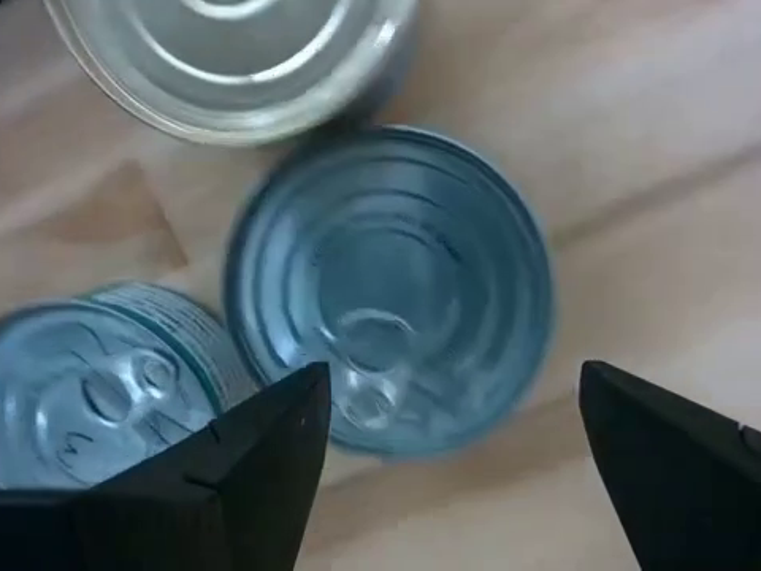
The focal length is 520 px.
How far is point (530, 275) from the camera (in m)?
0.128
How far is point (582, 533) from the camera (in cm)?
17.6
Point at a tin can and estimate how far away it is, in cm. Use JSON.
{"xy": [240, 70], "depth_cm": 11.5}
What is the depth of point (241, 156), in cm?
16.1
